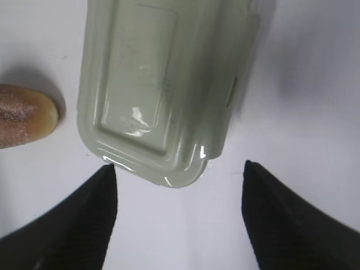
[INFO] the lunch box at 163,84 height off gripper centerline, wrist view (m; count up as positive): 0.028
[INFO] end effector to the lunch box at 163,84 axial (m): 0.056
